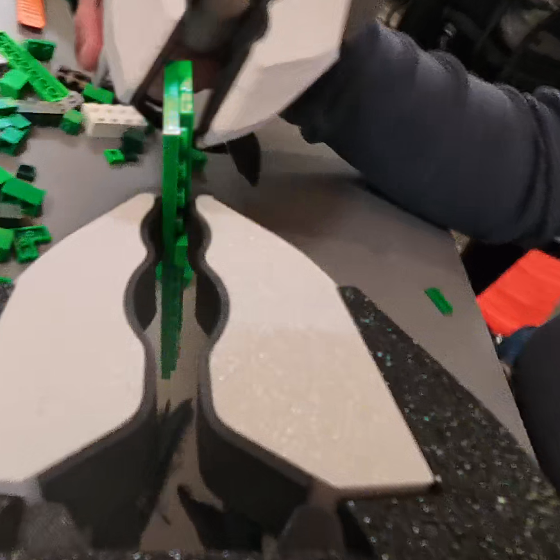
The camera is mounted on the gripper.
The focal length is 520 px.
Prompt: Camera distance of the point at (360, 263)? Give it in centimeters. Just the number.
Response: 30.8

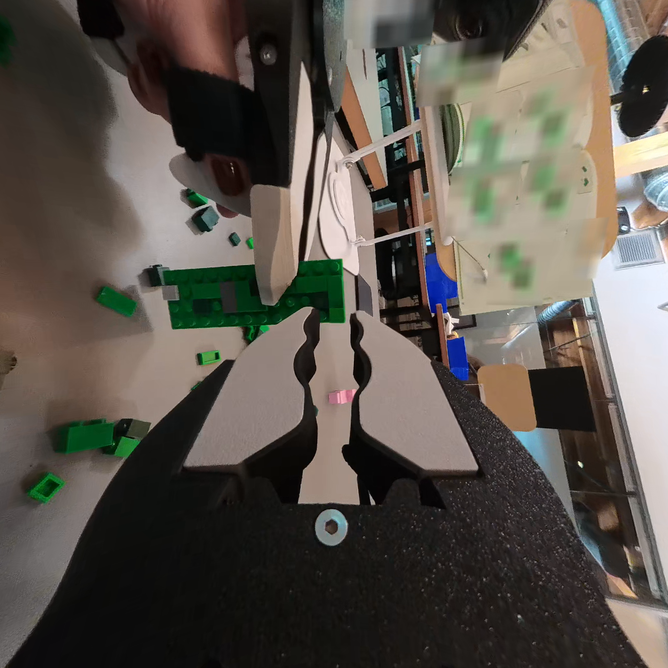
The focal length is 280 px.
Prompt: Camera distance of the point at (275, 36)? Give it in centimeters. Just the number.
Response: 8.4

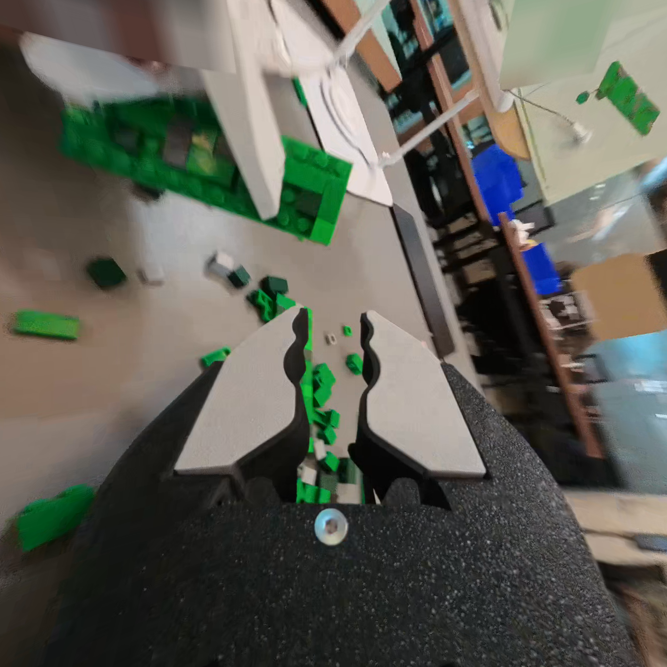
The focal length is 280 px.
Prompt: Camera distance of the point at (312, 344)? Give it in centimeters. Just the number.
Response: 20.6

